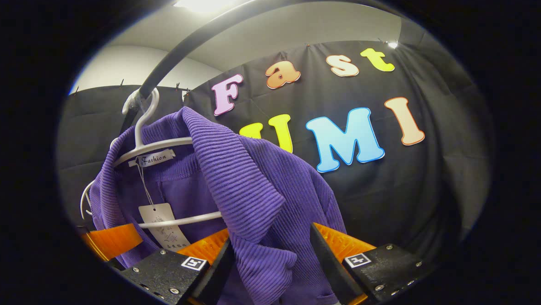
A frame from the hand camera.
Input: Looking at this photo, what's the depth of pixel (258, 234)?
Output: 9.9 cm
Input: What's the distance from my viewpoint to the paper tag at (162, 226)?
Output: 10.2 cm
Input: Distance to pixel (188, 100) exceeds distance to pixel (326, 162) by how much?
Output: 41.7 cm
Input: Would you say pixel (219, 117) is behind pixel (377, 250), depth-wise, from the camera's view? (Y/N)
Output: Y
